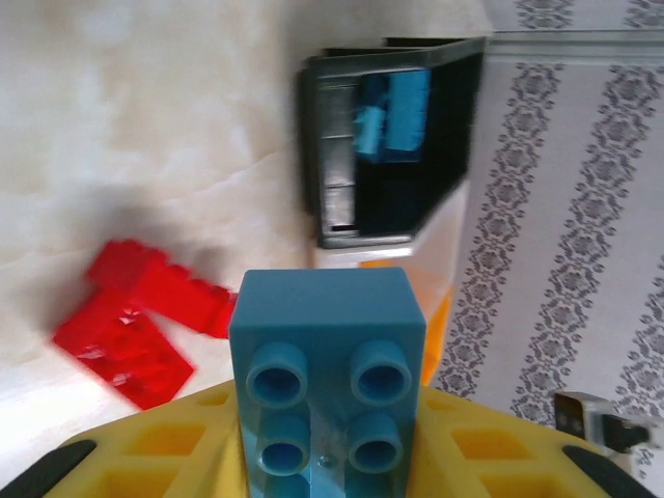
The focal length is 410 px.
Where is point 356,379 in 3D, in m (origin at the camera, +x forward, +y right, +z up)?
(0.064, 0.005, -0.020)

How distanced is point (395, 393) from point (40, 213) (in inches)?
5.96

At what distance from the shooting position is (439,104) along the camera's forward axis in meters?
0.356

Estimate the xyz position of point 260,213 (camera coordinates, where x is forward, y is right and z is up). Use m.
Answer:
(0.262, -0.041, 0.025)

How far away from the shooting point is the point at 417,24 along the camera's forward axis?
0.389 m

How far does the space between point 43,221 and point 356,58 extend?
17.0 centimetres

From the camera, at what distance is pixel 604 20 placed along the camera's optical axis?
0.555 m

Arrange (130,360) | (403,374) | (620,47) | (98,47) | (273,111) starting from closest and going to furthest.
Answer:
(403,374)
(98,47)
(130,360)
(273,111)
(620,47)

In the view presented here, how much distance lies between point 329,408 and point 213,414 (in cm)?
2.1

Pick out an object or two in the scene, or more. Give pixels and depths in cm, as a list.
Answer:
- light blue lego [327, 358]: 6.7 cm
- held brick [328, 311]: 6.7 cm

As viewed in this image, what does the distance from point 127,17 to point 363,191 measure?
21.5 cm

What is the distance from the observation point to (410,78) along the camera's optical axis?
29.3 centimetres

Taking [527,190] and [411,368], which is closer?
[411,368]

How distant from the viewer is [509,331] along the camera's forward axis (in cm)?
71.3

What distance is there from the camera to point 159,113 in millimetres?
183

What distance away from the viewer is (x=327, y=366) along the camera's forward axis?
6.7 cm

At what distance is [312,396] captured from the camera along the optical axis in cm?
7.0

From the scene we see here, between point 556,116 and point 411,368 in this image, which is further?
point 556,116
